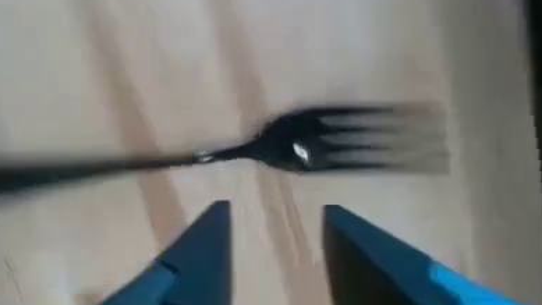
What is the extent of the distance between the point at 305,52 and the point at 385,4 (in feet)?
0.095

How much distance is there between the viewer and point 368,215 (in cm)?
16.5

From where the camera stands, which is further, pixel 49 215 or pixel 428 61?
pixel 49 215

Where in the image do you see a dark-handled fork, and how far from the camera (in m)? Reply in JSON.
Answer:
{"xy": [211, 158], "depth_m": 0.162}

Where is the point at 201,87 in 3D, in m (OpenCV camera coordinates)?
(-0.024, -0.023, 0.155)

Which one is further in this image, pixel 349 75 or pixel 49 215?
pixel 49 215

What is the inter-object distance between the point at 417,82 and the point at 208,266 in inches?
4.24

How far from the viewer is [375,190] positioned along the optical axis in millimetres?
163

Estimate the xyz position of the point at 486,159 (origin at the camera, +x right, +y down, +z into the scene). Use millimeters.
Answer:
(73, 2, 157)

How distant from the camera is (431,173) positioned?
0.524 feet

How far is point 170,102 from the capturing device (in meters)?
0.157

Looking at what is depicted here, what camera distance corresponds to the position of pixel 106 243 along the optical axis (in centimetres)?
17.4

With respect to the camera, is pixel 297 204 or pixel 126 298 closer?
pixel 126 298

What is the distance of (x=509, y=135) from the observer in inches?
6.09

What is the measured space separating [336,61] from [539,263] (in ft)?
0.340

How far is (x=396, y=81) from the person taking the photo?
152 millimetres

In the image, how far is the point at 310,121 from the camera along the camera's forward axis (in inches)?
6.18

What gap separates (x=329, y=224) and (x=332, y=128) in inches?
2.64
